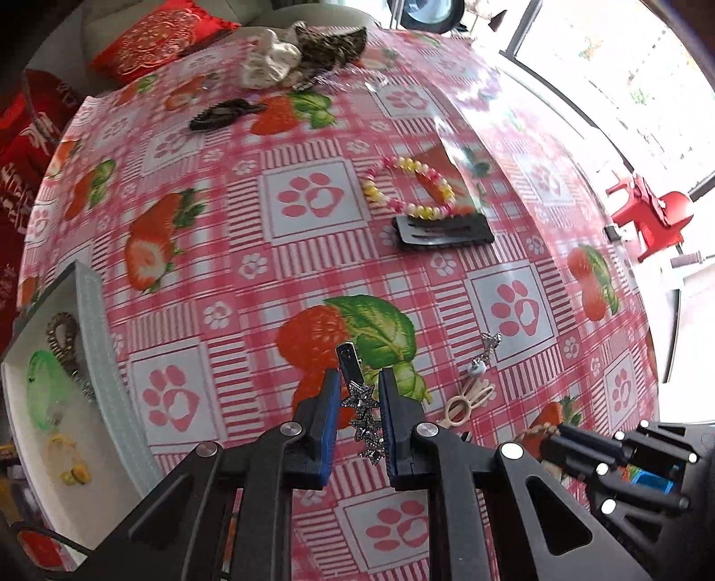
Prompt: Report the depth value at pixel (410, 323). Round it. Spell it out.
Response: seven inches

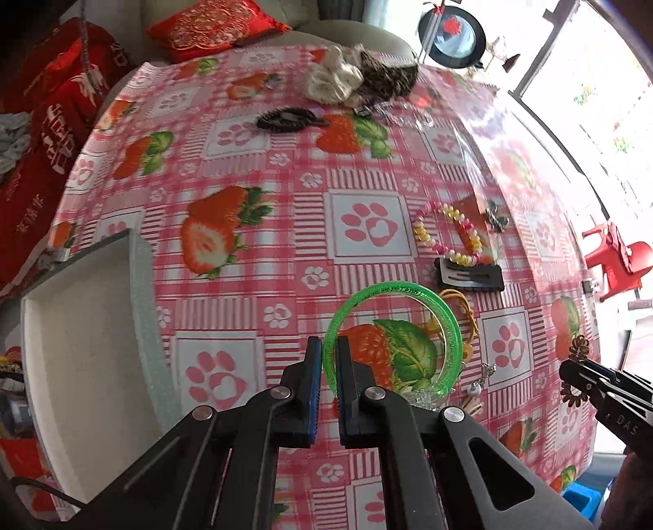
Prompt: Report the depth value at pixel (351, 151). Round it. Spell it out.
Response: nine inches

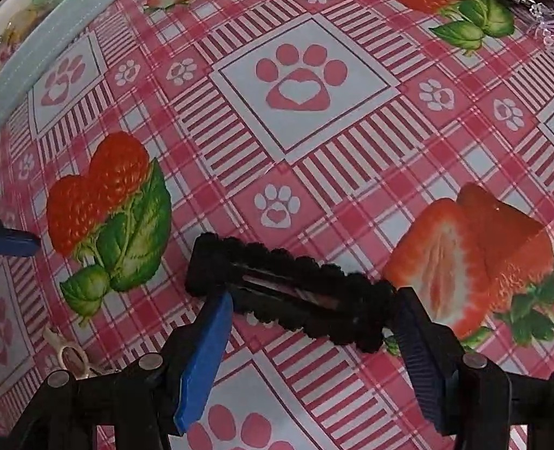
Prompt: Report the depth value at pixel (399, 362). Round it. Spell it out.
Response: five inches

